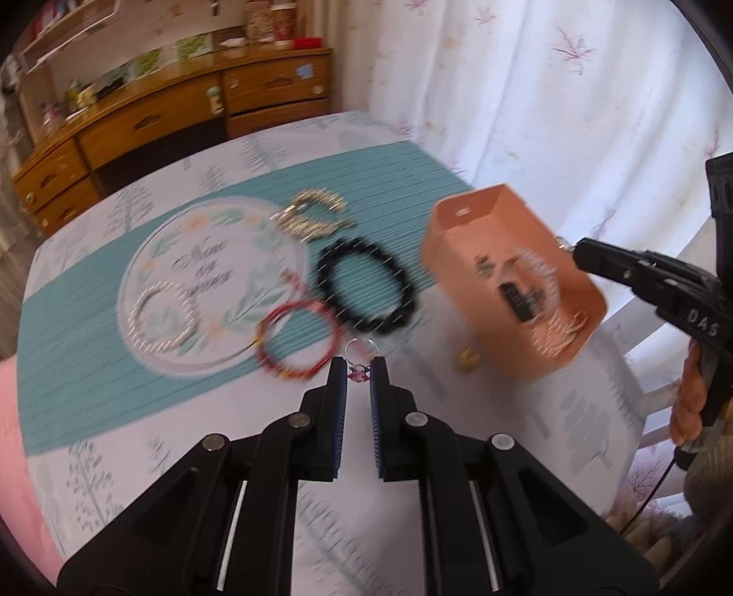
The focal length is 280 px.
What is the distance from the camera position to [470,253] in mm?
269

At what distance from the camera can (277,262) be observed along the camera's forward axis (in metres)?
0.25

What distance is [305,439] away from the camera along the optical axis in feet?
0.24

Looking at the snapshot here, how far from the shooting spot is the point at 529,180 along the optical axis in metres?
0.35

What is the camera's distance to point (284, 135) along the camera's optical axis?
38.6 cm

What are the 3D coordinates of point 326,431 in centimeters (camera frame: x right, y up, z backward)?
(-1.0, -4.3, -7.7)

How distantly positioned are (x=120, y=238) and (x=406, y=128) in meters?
0.62

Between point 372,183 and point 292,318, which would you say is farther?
point 372,183

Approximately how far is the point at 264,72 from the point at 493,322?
880 mm

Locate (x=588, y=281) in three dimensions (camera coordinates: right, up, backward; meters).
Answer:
(0.228, 0.008, -0.213)

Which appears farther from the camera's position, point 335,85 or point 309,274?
point 335,85

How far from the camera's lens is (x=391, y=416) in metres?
0.08

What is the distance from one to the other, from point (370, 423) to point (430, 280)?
135mm

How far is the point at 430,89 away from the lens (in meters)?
0.45

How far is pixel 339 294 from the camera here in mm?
233

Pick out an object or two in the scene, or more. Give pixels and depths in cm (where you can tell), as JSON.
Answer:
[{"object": "white curtain", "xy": [573, 92]}, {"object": "pearl bracelet", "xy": [167, 317]}, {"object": "pink stone", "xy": [360, 360]}, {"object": "wooden dresser", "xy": [151, 115], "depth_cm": 53.3}, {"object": "teal placemat", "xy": [83, 344]}, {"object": "tree-print tablecloth", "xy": [138, 482]}]

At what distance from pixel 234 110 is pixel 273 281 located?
2.504 feet

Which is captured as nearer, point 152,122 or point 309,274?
point 309,274
